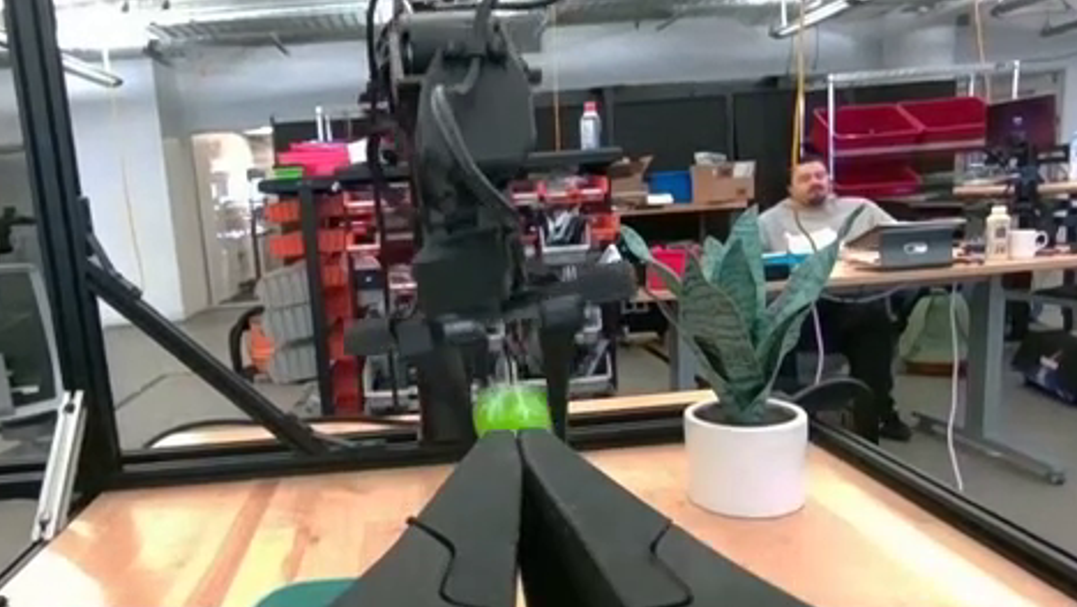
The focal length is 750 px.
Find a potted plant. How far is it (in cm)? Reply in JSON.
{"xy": [736, 324], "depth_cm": 57.1}
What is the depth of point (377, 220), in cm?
232.5
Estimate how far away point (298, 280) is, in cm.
271.2
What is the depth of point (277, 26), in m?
4.716
